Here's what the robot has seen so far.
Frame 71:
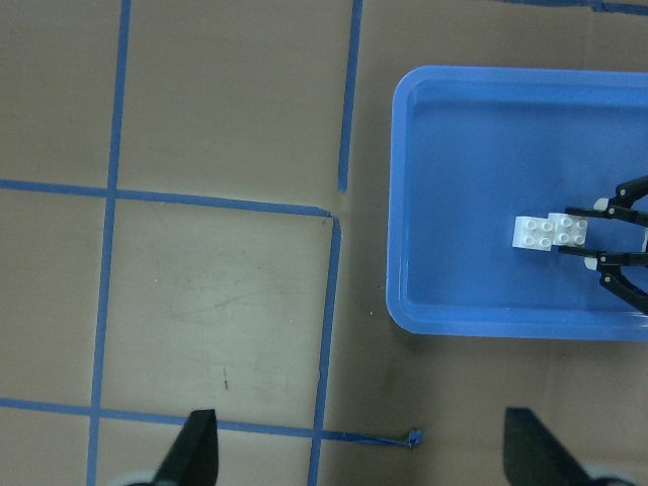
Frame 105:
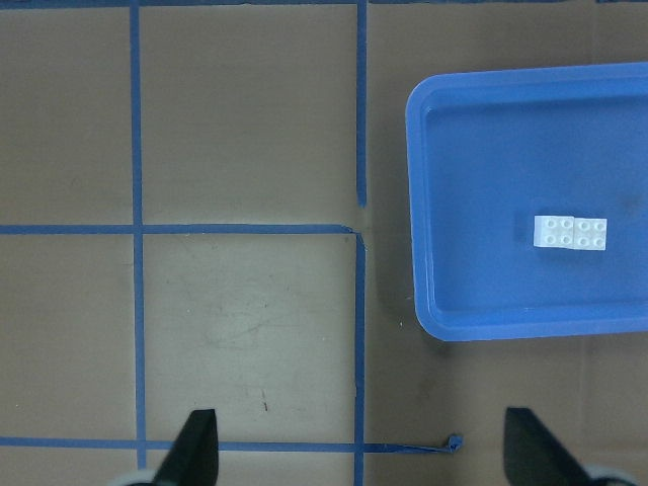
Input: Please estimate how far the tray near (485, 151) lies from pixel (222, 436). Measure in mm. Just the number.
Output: 419
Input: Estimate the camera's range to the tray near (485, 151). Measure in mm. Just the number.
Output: 492
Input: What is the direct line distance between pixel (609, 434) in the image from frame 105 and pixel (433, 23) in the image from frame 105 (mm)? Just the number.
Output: 476
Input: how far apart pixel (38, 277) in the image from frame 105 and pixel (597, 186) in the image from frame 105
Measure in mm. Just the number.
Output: 608
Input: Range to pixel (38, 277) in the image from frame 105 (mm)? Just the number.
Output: 514
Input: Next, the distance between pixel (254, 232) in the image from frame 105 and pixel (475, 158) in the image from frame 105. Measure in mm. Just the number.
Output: 246
